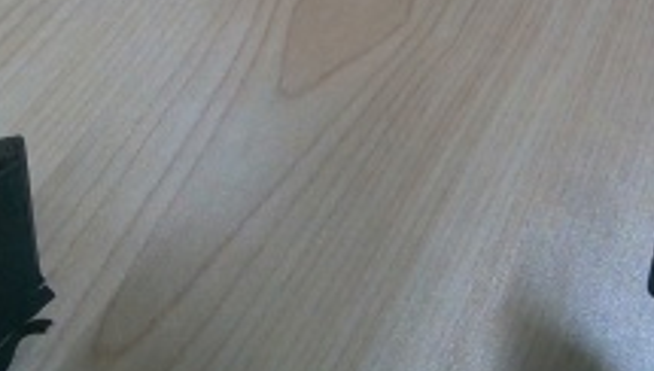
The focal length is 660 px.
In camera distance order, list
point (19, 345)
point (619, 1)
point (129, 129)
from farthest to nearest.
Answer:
point (619, 1)
point (129, 129)
point (19, 345)

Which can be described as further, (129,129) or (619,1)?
(619,1)

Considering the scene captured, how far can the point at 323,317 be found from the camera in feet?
0.36

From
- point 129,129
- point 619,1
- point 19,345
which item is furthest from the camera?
point 619,1

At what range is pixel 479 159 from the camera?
127 mm

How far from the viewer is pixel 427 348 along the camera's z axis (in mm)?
109

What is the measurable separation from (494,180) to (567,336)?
3.0 cm

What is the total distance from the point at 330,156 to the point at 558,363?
0.170 ft

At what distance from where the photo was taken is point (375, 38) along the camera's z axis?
0.458ft

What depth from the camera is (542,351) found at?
11.0 centimetres

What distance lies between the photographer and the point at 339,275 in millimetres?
114

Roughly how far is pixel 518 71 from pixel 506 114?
1.2cm

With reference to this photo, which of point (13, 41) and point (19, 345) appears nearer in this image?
point (19, 345)

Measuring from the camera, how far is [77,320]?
0.11 meters

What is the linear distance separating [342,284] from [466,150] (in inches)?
1.44

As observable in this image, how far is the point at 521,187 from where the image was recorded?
0.12 metres

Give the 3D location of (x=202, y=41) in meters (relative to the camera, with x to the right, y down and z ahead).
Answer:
(-0.026, -0.031, 0.137)

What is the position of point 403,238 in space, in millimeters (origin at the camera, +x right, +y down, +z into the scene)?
(13, 9, 118)

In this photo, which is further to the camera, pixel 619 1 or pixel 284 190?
pixel 619 1

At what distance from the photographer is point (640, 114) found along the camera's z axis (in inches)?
5.30

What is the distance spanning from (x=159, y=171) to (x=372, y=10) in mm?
59

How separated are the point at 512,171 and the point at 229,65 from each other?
0.195ft

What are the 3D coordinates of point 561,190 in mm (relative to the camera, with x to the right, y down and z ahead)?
(43, 1, 125)
